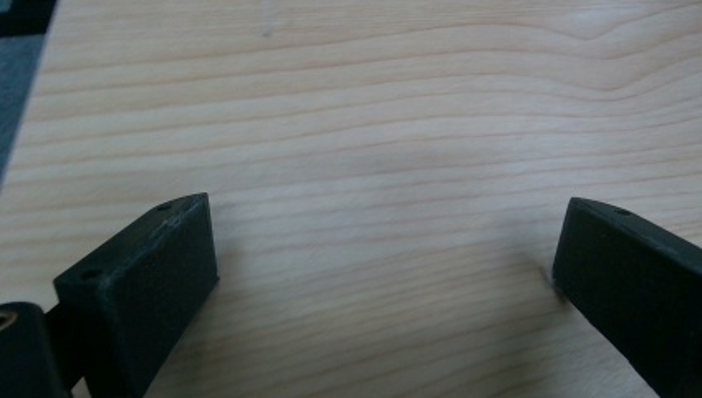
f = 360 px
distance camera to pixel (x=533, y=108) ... 12.3 cm
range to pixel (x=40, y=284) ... 9.8 cm
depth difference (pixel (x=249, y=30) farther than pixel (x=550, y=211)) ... 3.1 cm
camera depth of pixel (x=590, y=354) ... 9.1 cm
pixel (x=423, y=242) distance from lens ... 10.4 cm
